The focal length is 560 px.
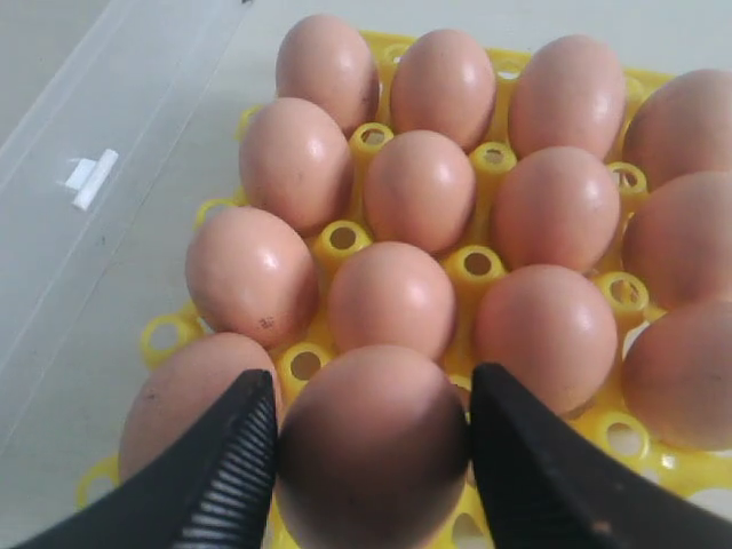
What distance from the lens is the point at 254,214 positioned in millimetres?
181

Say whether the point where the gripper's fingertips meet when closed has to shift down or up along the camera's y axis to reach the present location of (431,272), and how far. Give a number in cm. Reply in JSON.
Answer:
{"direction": "up", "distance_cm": 2.8}

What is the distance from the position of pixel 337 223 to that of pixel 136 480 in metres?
0.129

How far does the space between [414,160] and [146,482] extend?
0.428 feet

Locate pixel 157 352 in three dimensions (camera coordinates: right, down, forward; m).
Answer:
(-0.066, 0.032, 0.179)

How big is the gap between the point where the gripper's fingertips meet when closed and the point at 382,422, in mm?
20

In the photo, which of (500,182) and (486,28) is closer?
(500,182)

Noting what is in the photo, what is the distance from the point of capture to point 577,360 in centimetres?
15.5

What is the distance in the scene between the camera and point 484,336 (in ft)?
0.547

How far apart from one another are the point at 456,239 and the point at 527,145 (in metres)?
0.046

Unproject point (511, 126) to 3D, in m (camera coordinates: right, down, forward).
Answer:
(0.056, -0.048, 0.216)

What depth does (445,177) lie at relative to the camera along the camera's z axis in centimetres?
18.4

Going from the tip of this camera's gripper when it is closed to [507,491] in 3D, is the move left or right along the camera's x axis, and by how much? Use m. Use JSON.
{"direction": "right", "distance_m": 0.022}

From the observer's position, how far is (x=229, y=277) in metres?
0.170

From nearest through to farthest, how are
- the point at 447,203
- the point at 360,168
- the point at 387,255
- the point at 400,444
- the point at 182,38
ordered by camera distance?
the point at 400,444
the point at 387,255
the point at 447,203
the point at 360,168
the point at 182,38

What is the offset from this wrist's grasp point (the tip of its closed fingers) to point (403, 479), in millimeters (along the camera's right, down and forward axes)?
(5, 6, -21)

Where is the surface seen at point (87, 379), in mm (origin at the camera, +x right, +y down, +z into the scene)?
(-107, 49, 220)

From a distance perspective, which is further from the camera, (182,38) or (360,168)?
(182,38)

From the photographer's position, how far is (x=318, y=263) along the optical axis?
19.4 centimetres

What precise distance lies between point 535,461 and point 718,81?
6.96 inches

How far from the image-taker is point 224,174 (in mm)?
271

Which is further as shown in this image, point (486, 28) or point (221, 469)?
point (486, 28)

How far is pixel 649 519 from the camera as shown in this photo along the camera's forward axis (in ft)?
0.211

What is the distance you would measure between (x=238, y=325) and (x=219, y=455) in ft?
0.304

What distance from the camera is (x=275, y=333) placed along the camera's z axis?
0.583 feet

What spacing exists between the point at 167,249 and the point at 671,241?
7.73 inches

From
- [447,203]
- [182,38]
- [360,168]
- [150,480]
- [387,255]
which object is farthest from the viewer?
[182,38]
